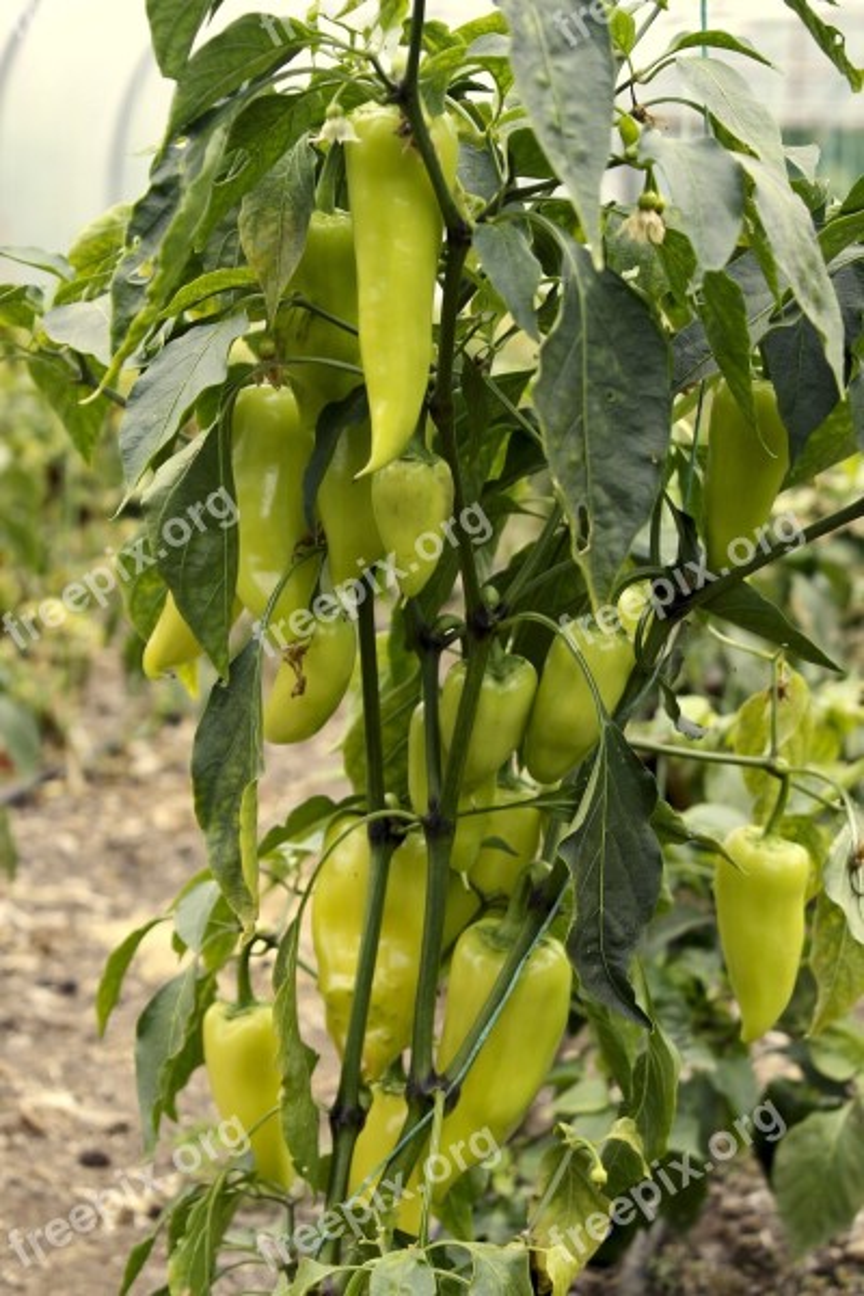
width of the plant leaf located at (603, 417) (inches) = 2.0
camera depth of the ripening pepper located at (394, 264) (inches) = 44.8
the ripening pepper located at (394, 264) overall length (inches) = 5.6
the thick green stem located at (372, 929) observed depth (inches) = 51.9
